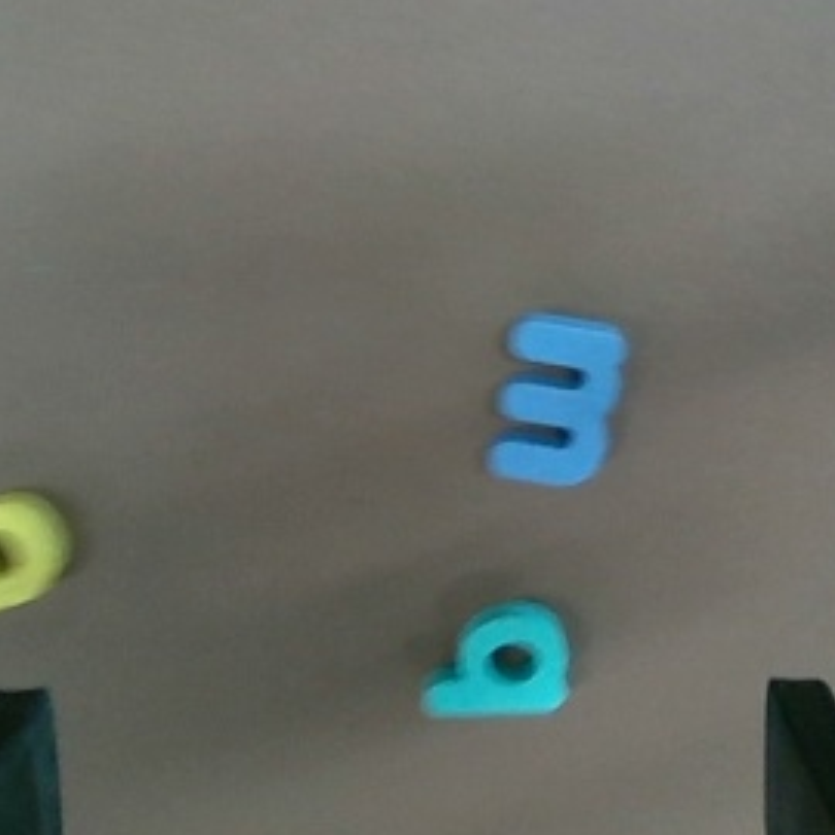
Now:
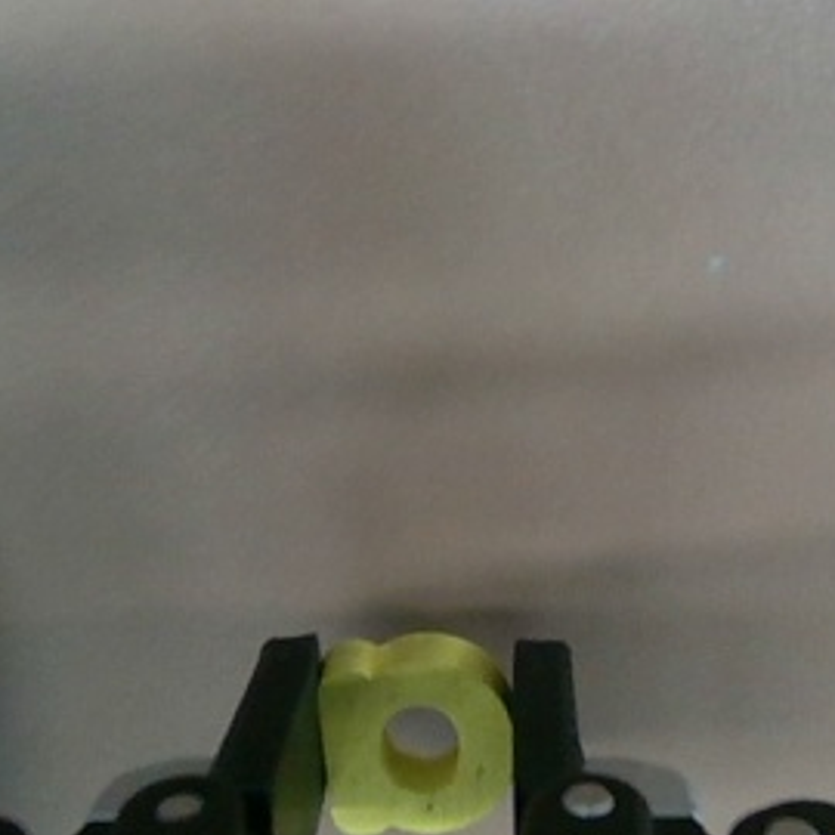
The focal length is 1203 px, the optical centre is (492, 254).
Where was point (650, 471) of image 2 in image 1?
[43, 403]
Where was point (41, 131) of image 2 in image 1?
out of view
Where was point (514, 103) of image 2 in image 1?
out of view
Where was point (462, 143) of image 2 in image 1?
out of view
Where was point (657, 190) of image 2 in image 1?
out of view
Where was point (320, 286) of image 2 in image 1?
out of view
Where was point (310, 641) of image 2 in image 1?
on the gripper
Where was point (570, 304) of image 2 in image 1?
out of view
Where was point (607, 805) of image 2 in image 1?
on the gripper
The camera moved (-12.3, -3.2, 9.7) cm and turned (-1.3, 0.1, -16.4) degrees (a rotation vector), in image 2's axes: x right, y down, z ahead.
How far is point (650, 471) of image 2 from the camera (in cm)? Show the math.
Same point in image 1: (43, 403)
Lens distortion: small
Corrected for the turn = (43, 403) rotated by (1.3, -0.1, 16.4) degrees = (21, 243)
Parallax in x = 21 - 650 = -629 px
Pixels from centre = 21 - 492 = -471 px
Depth = (focal length * move right - pixels from centre * move ahead) / parallax = (1203 * (-12.3) - (-471) * 9.7) / (-629) = (-14796.9 - (-4568.7)) / (-629) = -10228.2 / (-629) = 16.3 cm
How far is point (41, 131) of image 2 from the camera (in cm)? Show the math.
Same point in image 1: out of view, so can't triangulate
Depth ≈ 15.3 cm
